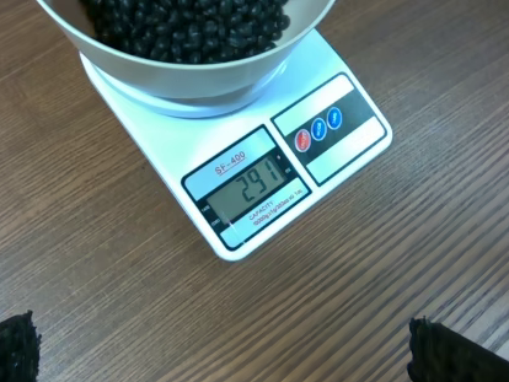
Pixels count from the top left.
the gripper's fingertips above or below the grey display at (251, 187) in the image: Below.
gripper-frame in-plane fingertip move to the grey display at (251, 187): 0.4 inches to the right, 1.3 inches down.
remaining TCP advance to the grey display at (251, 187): 6.3 inches.
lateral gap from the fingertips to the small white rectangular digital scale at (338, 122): 2.8 inches to the right.
